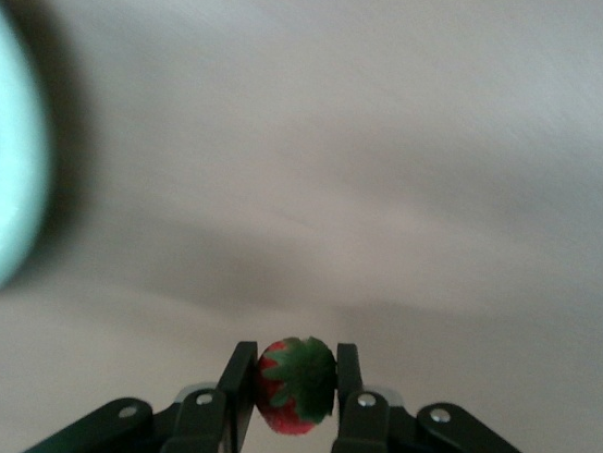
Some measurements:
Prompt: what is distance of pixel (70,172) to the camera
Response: 0.203 metres

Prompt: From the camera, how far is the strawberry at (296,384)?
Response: 0.143 metres

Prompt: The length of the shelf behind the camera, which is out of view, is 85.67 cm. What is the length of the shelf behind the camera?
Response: 85.67 cm

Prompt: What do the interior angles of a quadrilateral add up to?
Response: The interior angles of a quadrilateral add up to 360 degrees.

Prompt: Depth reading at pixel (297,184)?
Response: 0.194 metres

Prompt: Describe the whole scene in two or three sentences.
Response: A black two-fingered gripper at the bottom of the view has a red strawberry with green leaves between its fingertips. Behind it is a plain, blurry greyish surface with soft shadows. Part of a pale mint-green object with a curved edge shows at the left.

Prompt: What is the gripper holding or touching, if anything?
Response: The gripper is holding a strawberry between its two fingertips.

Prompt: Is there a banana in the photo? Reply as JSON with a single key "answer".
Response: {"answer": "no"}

